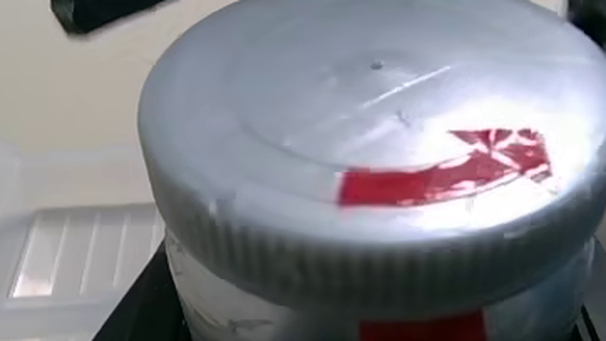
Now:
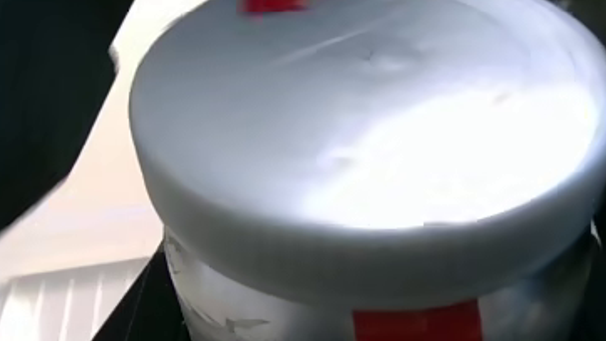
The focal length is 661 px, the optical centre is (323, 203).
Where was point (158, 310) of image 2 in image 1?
on the gripper
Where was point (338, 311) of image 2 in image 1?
on the gripper
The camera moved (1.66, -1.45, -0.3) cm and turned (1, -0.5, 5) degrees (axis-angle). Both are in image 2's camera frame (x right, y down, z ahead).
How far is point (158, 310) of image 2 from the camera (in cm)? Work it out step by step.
Same point in image 1: it moves with the camera, so can't triangulate
Depth by eye ≈ 10.4 cm
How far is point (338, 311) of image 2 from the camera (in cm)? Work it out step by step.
Same point in image 1: it moves with the camera, so can't triangulate
Depth by eye ≈ 7.5 cm
